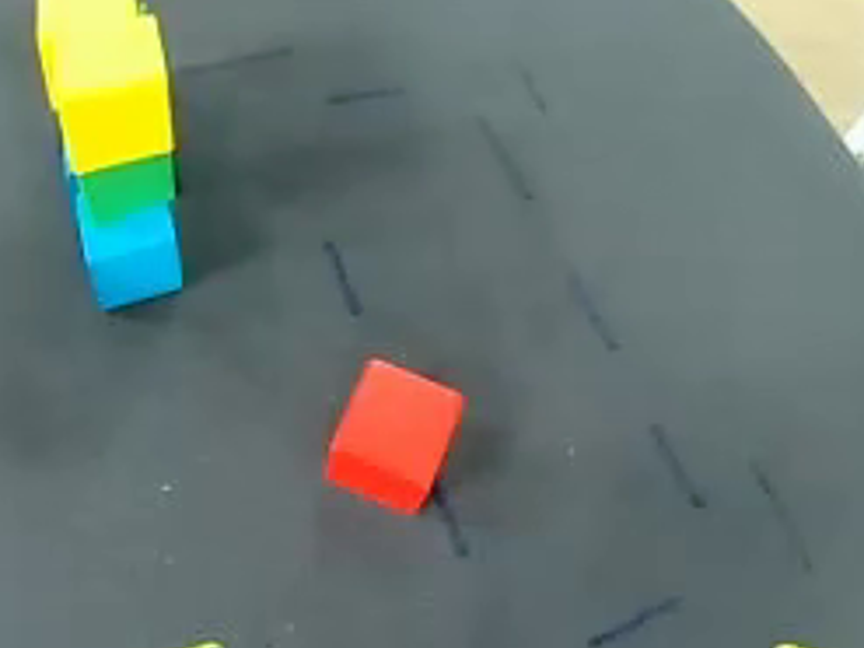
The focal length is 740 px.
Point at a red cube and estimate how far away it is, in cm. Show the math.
Location: (390, 443)
Edges: (343, 415), (442, 457)
Apparent size = √((442 - 343)² + (457 - 415)²) = 108 px
Actual size ≈ 3.0 cm
Depth = focal length × actual size / apparent size = 740 × 3.0 / 108 = 20.6 cm
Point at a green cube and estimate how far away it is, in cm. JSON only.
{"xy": [127, 187], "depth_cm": 18.6}
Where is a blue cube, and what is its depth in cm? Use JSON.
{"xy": [134, 264], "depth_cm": 20.8}
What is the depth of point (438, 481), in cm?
23.2
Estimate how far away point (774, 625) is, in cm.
24.3
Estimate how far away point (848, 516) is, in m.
0.272
